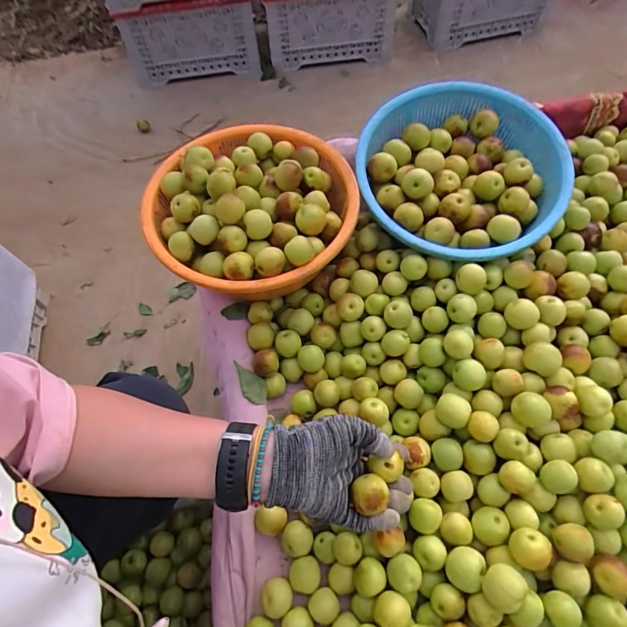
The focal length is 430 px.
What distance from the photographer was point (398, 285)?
1.765 ft

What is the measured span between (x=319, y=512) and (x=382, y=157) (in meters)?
0.420

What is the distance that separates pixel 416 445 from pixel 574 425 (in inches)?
6.84

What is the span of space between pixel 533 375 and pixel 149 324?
860 millimetres

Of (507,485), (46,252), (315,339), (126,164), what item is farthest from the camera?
(126,164)

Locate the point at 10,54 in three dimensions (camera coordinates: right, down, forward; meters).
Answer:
(-1.234, -1.056, 1.770)

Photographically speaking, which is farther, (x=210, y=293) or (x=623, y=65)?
(x=623, y=65)

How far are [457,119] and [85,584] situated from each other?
66.9 centimetres

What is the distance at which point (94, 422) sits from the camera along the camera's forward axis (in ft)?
1.148

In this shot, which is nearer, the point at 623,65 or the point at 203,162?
the point at 203,162

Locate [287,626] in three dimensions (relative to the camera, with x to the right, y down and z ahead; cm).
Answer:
(-2.5, 30.3, 42.0)

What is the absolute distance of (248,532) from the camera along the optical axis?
0.463 meters

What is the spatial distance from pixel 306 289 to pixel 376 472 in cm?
27.4

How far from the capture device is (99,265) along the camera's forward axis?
1.156 m

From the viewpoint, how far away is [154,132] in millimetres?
1403

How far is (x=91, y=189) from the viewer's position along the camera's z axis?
1289 mm

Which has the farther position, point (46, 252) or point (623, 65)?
point (623, 65)

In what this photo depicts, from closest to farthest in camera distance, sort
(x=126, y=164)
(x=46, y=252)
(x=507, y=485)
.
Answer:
(x=507, y=485) → (x=46, y=252) → (x=126, y=164)

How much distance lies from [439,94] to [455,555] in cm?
56.4

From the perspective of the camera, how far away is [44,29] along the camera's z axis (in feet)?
6.229

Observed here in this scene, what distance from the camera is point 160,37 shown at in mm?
1409

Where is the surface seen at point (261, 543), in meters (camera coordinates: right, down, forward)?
(-0.055, 0.247, 0.467)

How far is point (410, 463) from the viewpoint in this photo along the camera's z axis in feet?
1.522
